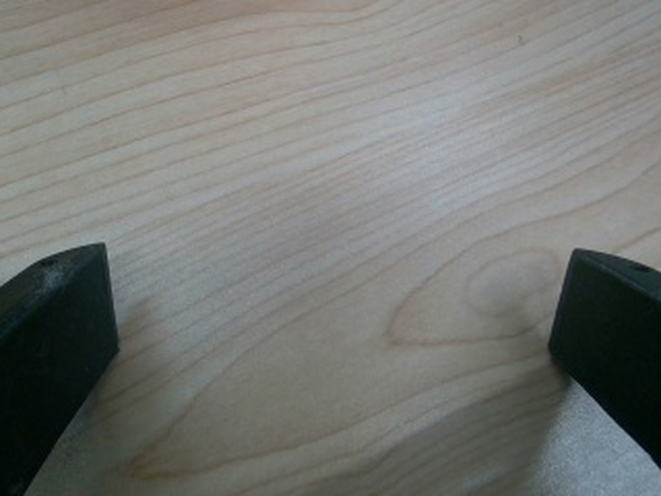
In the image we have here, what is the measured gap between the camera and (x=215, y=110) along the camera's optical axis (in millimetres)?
120

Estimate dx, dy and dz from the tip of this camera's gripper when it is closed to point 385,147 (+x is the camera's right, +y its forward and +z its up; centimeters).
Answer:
(1.5, 0.6, 3.4)

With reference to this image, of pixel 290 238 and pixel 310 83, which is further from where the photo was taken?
pixel 310 83

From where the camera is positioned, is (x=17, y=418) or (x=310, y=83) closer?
(x=17, y=418)

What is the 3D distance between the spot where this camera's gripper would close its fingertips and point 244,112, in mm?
51

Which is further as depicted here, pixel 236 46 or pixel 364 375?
pixel 236 46

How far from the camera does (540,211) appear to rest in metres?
0.115

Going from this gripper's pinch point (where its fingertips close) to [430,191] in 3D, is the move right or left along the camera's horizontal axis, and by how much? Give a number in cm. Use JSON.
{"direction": "right", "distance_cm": 2.5}

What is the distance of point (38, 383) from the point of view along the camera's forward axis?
0.061 metres

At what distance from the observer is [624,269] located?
0.256 ft

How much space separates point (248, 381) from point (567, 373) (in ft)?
0.218

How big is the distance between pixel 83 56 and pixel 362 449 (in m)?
0.129

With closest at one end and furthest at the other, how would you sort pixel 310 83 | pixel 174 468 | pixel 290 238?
pixel 174 468 → pixel 290 238 → pixel 310 83

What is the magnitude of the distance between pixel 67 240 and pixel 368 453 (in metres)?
0.082

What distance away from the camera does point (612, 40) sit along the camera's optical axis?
143mm

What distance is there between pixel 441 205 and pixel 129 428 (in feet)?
0.282

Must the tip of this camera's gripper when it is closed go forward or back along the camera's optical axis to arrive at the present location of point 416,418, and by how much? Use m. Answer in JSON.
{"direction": "back", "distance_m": 0.022}

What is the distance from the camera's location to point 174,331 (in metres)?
0.095

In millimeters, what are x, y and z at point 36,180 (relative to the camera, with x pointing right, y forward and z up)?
(-75, 107, 17)

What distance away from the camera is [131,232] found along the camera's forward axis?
0.103 metres

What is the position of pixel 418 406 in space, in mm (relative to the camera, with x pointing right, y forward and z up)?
(18, 92, -32)

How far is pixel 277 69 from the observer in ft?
0.421

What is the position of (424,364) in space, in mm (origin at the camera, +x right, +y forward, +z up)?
(19, 96, -24)

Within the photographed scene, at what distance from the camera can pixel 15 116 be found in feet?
0.376

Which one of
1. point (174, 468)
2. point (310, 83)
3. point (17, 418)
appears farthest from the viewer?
point (310, 83)

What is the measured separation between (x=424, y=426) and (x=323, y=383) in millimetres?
22

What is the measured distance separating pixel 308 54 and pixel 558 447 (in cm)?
11.6
